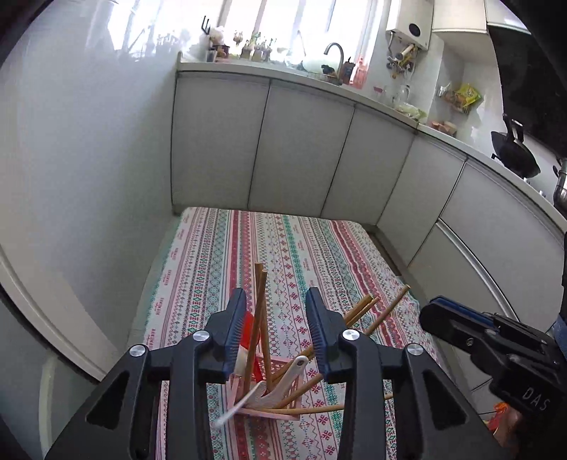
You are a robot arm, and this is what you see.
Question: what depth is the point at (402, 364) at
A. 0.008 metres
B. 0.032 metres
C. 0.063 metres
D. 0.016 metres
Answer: C

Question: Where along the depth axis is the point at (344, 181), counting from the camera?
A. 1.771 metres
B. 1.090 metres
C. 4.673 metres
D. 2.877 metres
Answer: B

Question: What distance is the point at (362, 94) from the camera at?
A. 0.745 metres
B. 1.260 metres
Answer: B

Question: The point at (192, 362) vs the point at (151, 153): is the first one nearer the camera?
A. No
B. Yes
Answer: B

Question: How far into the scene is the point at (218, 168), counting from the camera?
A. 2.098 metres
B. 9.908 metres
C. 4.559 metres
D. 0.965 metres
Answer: D

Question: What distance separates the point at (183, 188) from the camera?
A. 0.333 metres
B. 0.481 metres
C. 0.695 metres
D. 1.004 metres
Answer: D

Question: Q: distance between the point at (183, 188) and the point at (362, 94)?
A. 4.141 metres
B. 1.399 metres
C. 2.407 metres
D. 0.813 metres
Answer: B

